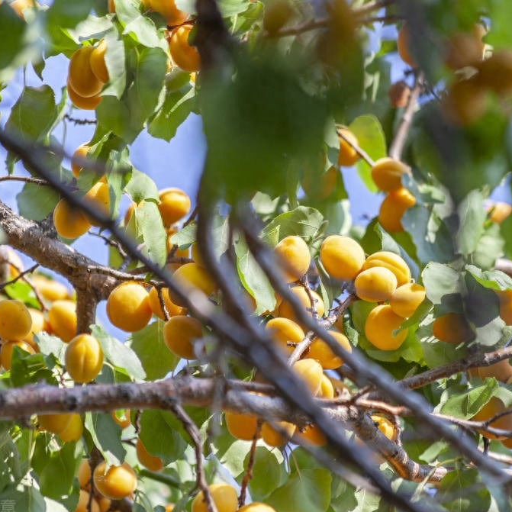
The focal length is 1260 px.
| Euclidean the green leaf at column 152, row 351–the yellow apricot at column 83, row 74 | 0.29 meters. |
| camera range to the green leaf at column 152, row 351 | 1.32 meters. |
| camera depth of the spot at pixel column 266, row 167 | 0.75 meters. |
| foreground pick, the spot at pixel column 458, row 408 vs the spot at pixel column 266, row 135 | The spot at pixel column 266, row 135. |
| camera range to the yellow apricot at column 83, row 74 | 1.26 meters. |
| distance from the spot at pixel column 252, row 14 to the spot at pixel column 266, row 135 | 0.51 meters. |
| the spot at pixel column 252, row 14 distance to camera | 1.24 meters. |
